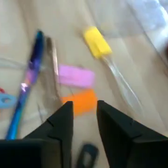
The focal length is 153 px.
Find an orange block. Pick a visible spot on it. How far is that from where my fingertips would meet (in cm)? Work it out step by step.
Where the fingertips would meet: at (88, 109), depth ~ 10.9 cm
Orange block: at (81, 101), depth ~ 24.7 cm
Ahead = object depth - fingertip depth = 24.7 - 10.9 = 13.8 cm
Right of the fingertips ~ 0.3 cm
Down from the fingertips ~ 1.0 cm
Distance = sqrt(ahead**2 + right**2 + down**2) = sqrt(13.8**2 + 0.3**2 + 1.0**2) = 13.8 cm
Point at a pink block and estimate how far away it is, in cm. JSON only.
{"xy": [75, 76], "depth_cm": 25.7}
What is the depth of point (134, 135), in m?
0.06
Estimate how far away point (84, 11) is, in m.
0.31
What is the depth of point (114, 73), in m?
0.27
